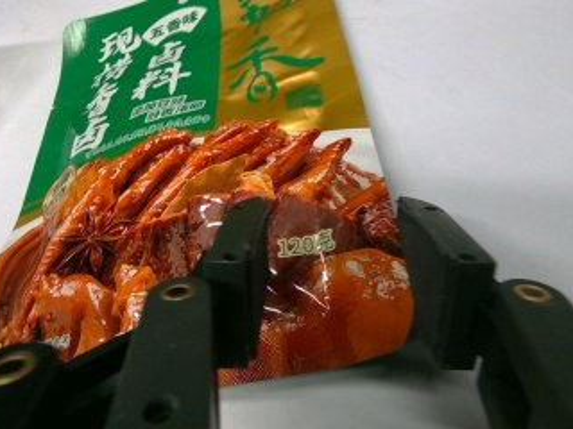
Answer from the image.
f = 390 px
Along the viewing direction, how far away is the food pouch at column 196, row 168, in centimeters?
The camera is 14.6 cm from the food pouch at column 196, row 168.
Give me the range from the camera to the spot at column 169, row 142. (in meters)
0.159 m from the camera.
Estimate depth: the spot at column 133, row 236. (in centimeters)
The spot at column 133, row 236 sits about 13.8 cm away.
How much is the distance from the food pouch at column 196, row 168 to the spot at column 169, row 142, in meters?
About 0.023 m apart.
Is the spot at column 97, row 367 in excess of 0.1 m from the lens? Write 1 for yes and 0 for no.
0
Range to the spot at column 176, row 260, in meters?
0.116 m.
